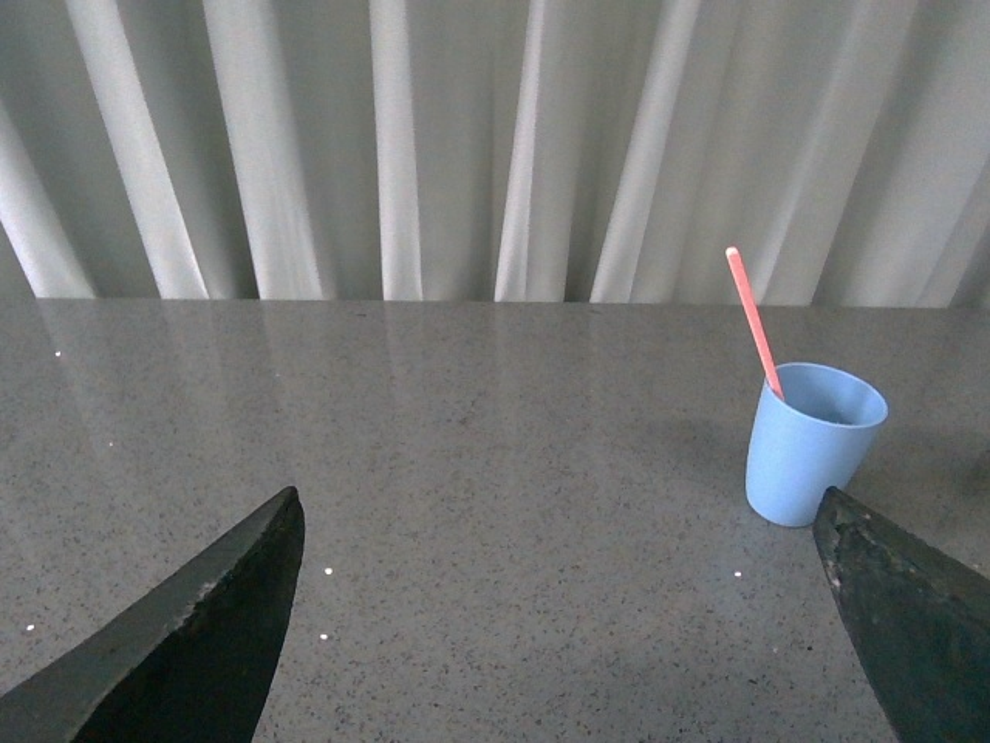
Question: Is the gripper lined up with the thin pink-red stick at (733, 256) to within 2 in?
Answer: No

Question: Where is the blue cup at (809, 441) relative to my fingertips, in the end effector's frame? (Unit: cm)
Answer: Measured from the fingertips in the tool frame, the blue cup at (809, 441) lies 19.3 cm to the right, 16.1 cm down and 24.2 cm forward.

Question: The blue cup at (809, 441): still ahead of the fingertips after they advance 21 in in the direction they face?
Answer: No

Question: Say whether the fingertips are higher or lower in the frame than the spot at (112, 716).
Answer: The fingertips are higher in the frame.

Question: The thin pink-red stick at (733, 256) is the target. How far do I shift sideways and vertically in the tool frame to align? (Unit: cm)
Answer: Move 12.8 cm to the right and 4.5 cm down.

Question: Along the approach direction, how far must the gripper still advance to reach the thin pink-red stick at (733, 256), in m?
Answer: Close to 0.260 m.

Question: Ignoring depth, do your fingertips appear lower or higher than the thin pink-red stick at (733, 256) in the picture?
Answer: In the picture, the fingertips appear lower than the thin pink-red stick at (733, 256).

